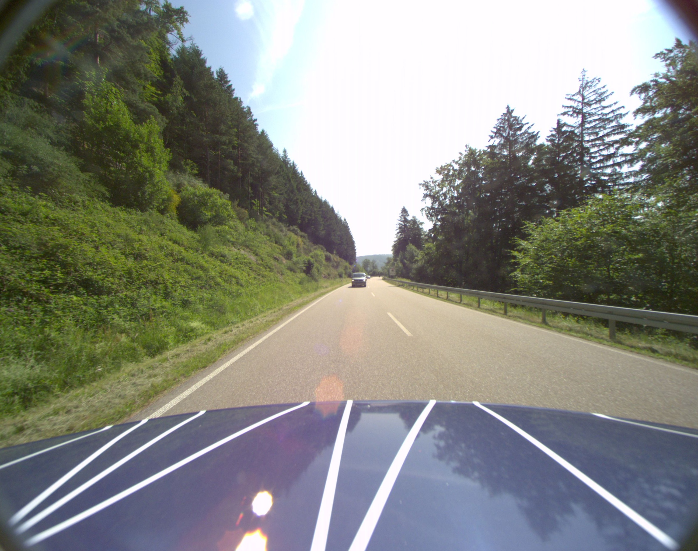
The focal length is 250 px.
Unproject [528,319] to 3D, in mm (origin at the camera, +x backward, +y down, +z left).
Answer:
(-8759, 1483, -6368)

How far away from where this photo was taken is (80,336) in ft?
17.7

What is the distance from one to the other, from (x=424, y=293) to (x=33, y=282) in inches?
799

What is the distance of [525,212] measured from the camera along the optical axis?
31.5 m

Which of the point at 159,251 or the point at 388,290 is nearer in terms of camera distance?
the point at 159,251

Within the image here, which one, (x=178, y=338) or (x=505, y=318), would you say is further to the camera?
(x=505, y=318)

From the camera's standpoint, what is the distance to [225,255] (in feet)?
55.4

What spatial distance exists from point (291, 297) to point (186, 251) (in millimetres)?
7428

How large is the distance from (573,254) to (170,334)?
675 inches

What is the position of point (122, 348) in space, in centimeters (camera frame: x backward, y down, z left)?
(-568, 163, 527)

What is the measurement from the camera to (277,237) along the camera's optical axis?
42981mm

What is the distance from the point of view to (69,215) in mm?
9378

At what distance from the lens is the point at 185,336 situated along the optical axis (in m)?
7.30

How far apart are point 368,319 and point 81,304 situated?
26.6 ft

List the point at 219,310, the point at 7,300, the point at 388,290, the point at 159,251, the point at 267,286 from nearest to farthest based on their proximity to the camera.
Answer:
the point at 7,300 < the point at 219,310 < the point at 159,251 < the point at 267,286 < the point at 388,290

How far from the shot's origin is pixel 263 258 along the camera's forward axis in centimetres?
2365

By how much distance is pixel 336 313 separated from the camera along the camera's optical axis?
11.0 meters

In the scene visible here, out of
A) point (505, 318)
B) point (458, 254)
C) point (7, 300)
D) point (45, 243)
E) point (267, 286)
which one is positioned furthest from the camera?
point (458, 254)

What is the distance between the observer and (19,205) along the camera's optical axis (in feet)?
24.8

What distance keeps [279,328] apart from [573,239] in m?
14.0

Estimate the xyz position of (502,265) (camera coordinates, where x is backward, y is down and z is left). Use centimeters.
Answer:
(-3855, -207, -2395)

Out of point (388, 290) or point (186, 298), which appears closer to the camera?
point (186, 298)

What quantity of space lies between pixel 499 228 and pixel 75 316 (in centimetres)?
4932
